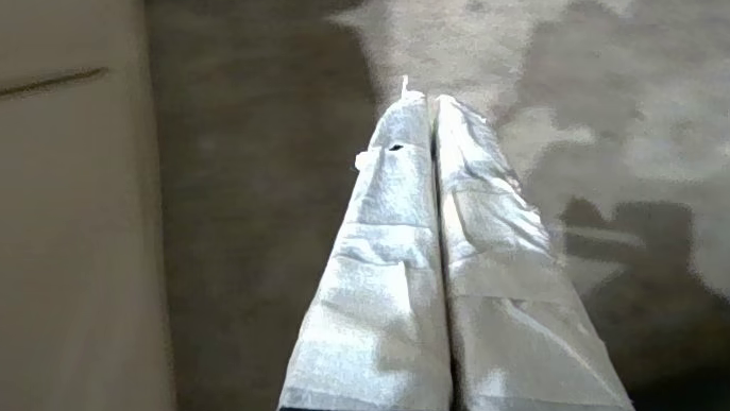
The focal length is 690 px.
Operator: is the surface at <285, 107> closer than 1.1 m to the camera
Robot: Yes.
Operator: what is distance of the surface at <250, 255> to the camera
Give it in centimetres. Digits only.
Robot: 53.3
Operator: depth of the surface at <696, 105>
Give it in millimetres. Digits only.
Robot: 487
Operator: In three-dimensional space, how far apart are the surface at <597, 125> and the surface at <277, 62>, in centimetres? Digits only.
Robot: 23.6
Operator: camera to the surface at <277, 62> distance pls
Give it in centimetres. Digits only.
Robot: 49.1
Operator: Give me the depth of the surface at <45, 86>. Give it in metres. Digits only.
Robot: 0.261
